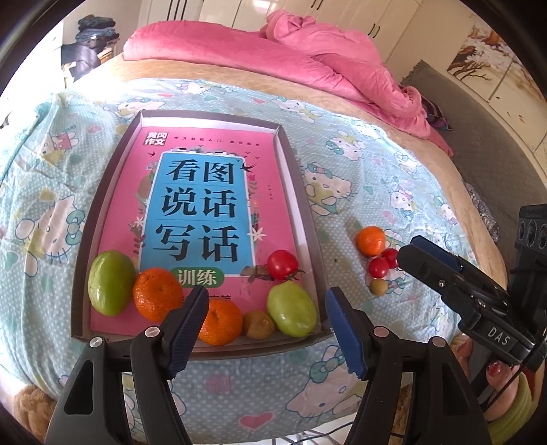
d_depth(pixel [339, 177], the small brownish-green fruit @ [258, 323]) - 0.19 metres
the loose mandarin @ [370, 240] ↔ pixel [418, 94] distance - 1.01 metres
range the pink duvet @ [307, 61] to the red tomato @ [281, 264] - 0.77 metres
